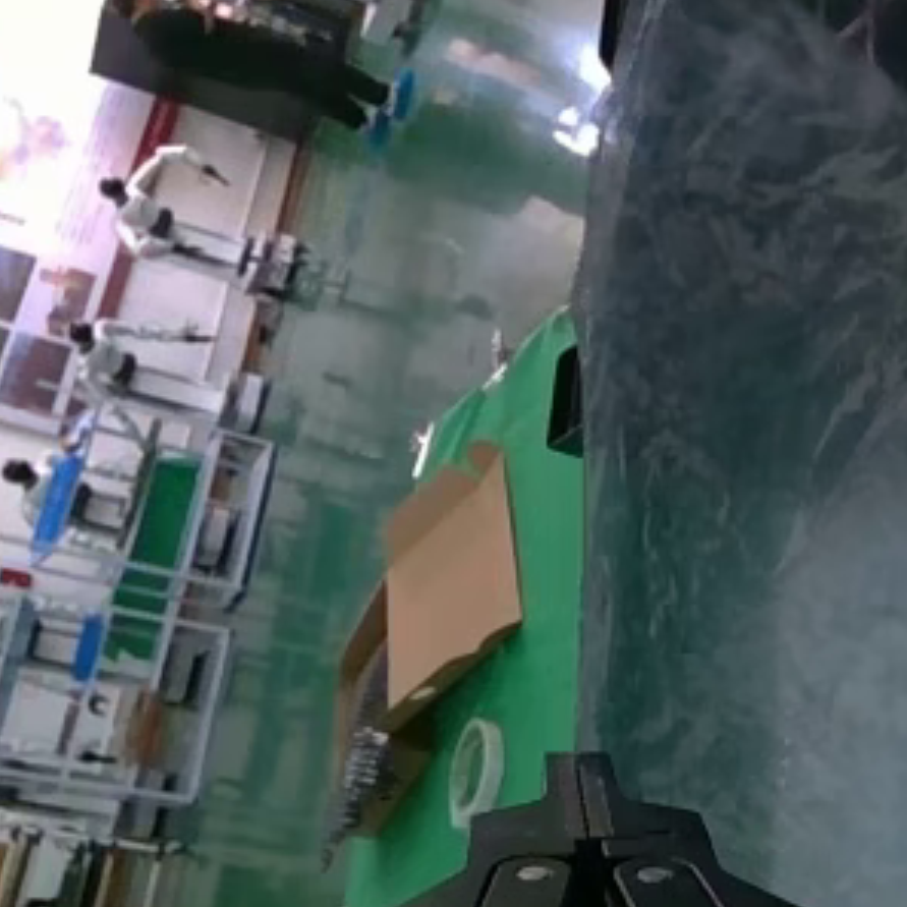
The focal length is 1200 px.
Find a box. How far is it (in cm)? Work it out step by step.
Location: (441, 606)
Endpoints: (362, 831), (497, 448)
Span in the image = sqrt((497 - 362)^2 + (831 - 448)^2) = 406 px
Actual span ≈ 43.1 cm
Distance from the camera = focal length * actual span / span in the image = 1200 * 43.1 / 406 = 127.4 cm
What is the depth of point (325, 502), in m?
5.619
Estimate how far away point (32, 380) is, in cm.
787.0
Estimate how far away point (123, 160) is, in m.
8.594
